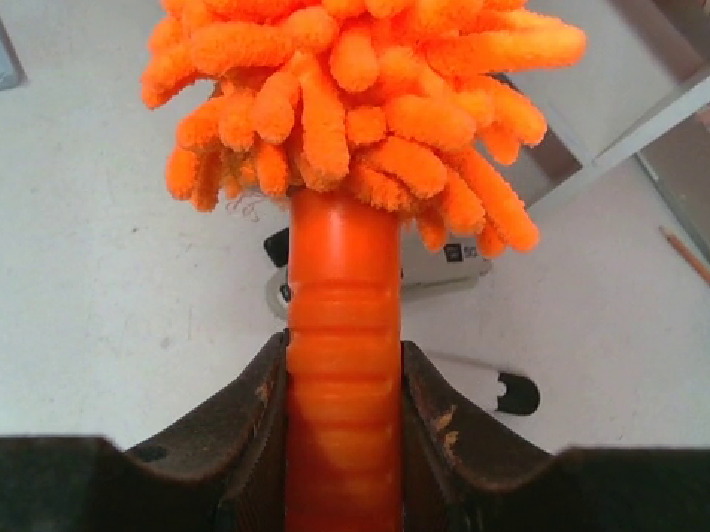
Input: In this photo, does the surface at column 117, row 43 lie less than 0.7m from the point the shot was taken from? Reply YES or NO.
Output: YES.
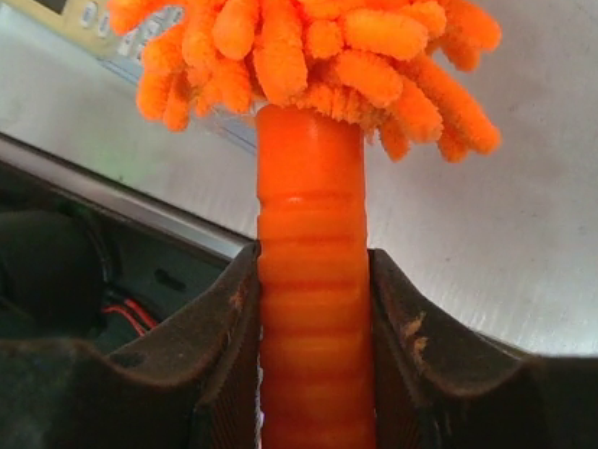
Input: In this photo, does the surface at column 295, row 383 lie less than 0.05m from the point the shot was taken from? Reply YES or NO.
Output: NO.
